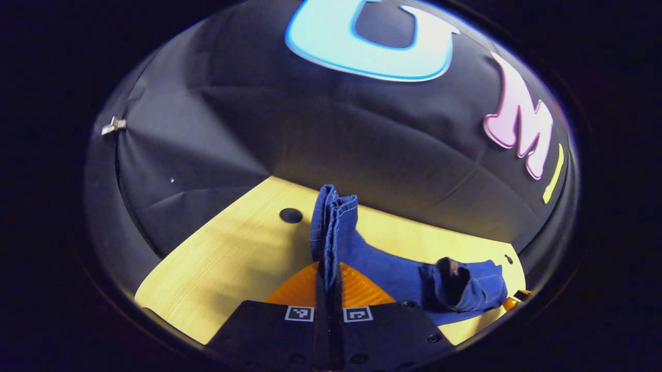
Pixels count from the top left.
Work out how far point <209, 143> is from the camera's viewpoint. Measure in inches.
13.9in
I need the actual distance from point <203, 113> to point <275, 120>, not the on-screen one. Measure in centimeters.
23.0cm
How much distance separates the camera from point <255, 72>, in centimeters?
23.0cm
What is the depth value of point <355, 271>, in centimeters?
11.9cm
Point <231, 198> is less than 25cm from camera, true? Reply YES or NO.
NO
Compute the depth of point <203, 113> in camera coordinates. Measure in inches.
11.9in
